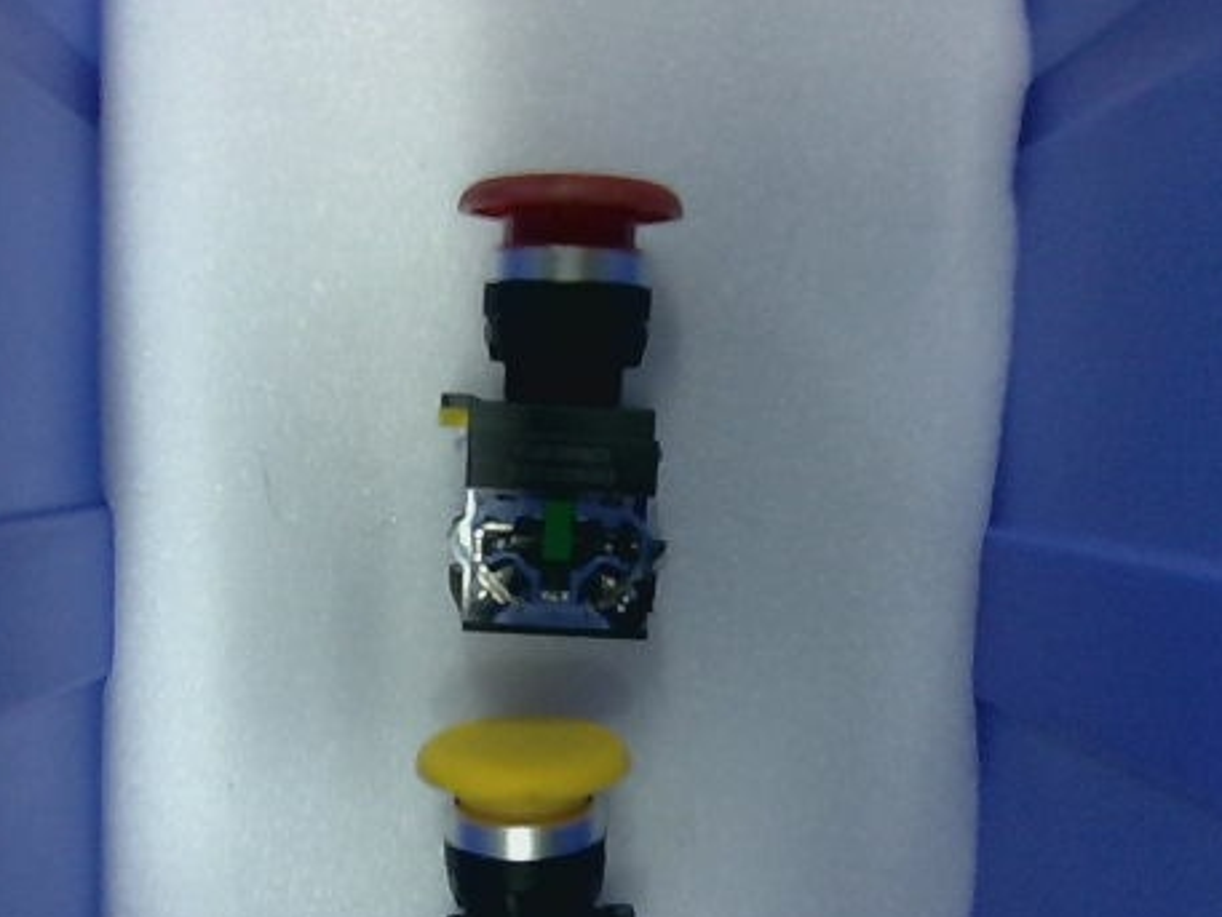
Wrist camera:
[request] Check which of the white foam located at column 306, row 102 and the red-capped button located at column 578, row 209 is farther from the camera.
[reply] white foam
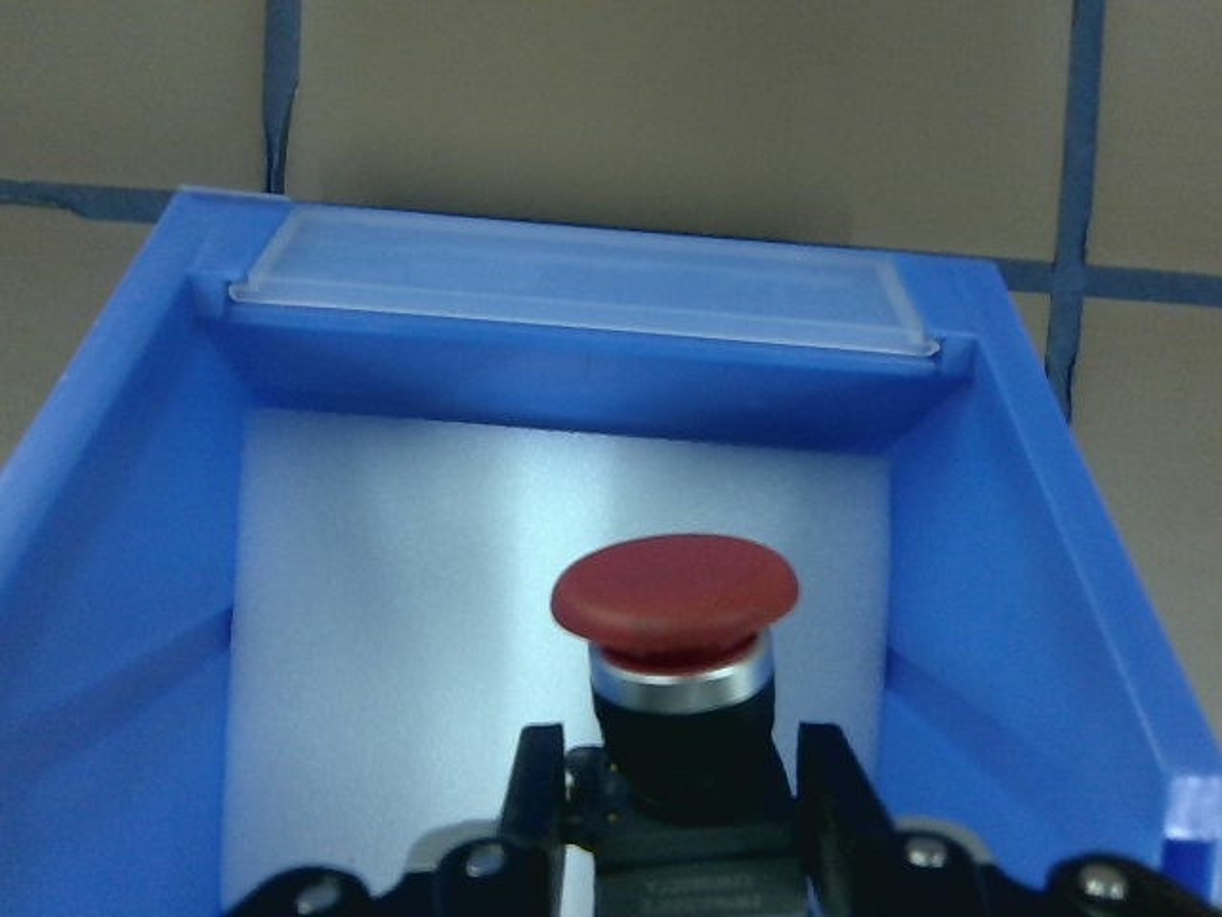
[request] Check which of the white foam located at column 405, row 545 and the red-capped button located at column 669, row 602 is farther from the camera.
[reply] white foam
